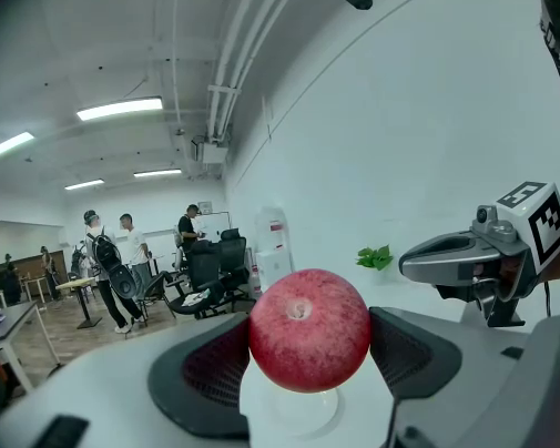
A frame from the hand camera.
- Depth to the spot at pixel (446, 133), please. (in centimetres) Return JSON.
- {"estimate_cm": 41.0}
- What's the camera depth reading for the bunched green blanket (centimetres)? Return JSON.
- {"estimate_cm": null}
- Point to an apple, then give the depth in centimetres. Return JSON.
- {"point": [311, 334], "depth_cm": 6.6}
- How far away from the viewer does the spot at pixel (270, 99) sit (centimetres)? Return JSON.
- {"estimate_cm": 181.8}
